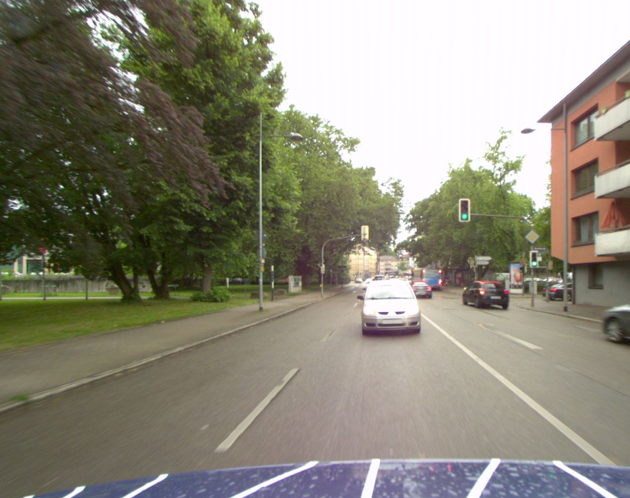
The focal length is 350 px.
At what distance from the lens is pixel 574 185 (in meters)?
18.4

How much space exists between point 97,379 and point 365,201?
134 feet

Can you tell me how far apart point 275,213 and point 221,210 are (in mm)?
3160

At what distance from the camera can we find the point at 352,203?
130 feet

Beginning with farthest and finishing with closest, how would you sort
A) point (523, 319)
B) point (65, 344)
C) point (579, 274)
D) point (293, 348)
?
point (579, 274) → point (523, 319) → point (65, 344) → point (293, 348)

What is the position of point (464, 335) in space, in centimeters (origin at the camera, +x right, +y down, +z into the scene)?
(434, 246, 943)

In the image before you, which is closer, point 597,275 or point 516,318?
point 516,318

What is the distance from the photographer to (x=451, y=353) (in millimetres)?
7244

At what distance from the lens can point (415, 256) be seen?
7286cm

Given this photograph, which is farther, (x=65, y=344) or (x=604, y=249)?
(x=604, y=249)

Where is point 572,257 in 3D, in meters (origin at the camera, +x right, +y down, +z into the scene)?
(14.89, 0.38, 18.13)

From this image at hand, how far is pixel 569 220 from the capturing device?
61.0 feet

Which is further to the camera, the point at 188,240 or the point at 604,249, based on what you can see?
the point at 188,240

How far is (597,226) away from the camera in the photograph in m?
16.8

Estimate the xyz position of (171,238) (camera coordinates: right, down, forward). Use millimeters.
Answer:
(-7037, -402, 19840)

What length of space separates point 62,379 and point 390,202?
34468 mm

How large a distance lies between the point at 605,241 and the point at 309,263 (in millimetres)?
35923

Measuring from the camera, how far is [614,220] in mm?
14286

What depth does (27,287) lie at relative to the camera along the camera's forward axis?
138 feet

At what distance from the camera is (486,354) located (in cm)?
695

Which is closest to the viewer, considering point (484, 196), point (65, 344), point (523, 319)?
point (65, 344)

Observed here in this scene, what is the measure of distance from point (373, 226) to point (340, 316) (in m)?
23.4

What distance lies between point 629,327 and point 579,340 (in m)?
1.75
